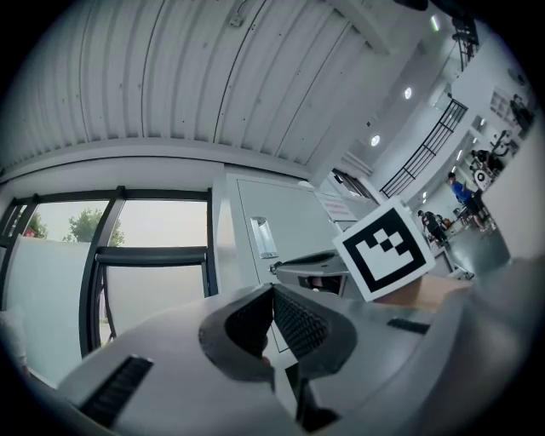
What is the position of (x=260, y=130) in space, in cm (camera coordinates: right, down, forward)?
(-11.4, -95.1, 121.2)

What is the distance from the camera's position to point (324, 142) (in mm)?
1412

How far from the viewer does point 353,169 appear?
187.21 inches

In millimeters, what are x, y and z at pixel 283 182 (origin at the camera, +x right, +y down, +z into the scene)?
(47, -142, 482)

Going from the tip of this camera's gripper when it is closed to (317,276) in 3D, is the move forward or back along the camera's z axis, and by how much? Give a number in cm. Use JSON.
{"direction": "forward", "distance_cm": 2.4}

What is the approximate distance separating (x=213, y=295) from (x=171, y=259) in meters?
0.377

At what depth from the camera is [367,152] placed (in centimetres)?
445.4

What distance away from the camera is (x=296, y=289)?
9.7 centimetres

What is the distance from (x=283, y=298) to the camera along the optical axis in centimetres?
8.8

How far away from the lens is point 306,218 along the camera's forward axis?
0.403 metres

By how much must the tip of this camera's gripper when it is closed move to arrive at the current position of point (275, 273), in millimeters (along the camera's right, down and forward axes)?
(1, 54, 132)

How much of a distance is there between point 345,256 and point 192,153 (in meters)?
1.361

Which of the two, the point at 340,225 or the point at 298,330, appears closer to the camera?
the point at 298,330

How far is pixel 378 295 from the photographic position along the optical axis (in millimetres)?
78

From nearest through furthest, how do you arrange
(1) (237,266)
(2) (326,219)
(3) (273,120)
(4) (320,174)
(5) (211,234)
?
1. (1) (237,266)
2. (2) (326,219)
3. (5) (211,234)
4. (3) (273,120)
5. (4) (320,174)

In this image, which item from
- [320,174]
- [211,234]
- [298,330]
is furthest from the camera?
[320,174]

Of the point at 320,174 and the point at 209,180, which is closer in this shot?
the point at 209,180

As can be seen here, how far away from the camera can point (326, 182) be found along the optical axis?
2052 millimetres

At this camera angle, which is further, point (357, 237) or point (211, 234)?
point (211, 234)

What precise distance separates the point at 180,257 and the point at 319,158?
5.888 feet

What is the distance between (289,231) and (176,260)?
0.851m

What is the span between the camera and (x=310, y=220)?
404 millimetres

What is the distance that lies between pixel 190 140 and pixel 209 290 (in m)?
1.346

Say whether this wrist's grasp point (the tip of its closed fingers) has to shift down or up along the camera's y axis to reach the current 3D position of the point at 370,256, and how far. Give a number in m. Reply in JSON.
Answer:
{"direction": "up", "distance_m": 0.023}

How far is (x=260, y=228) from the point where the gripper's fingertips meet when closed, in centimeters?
20.1

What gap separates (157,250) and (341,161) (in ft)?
18.631

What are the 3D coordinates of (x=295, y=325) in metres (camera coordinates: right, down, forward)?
(0.017, 0.074, 0.073)
